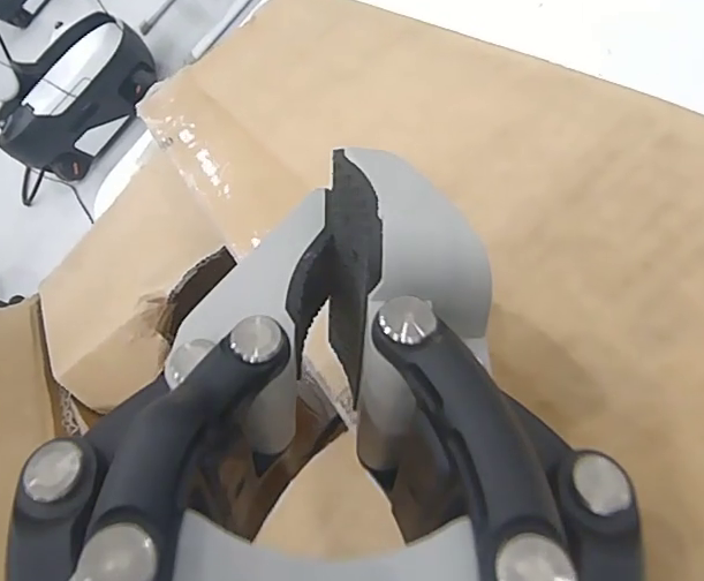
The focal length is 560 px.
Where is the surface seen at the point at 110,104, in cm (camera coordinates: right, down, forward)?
(-93.2, -69.1, 199.5)

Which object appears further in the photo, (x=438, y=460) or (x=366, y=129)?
(x=366, y=129)

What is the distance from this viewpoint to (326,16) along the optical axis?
0.813 ft

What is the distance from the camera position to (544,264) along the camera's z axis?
0.460ft

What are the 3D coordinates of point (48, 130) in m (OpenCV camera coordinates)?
(-1.126, -0.572, 1.935)

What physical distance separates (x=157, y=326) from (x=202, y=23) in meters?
2.28

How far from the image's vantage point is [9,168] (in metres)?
2.67

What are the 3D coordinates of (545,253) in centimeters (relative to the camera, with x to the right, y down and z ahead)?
(4.8, -0.9, 14.1)

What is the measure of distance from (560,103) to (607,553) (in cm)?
12.4

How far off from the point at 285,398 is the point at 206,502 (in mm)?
18

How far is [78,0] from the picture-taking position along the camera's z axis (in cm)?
322.8

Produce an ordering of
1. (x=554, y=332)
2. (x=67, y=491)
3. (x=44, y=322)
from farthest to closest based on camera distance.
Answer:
(x=44, y=322) → (x=554, y=332) → (x=67, y=491)

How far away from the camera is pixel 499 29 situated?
15.99 inches

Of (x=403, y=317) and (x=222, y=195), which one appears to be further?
(x=222, y=195)

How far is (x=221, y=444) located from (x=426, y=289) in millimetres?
40

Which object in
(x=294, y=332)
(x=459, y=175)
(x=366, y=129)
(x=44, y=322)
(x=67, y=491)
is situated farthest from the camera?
(x=44, y=322)

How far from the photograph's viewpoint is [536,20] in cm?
38.8

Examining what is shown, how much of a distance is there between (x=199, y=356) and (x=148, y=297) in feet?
0.55

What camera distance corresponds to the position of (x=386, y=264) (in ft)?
0.31

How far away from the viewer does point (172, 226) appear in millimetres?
255

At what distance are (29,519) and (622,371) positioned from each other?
109 millimetres

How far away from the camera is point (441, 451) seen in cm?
8.1

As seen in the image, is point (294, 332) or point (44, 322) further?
point (44, 322)
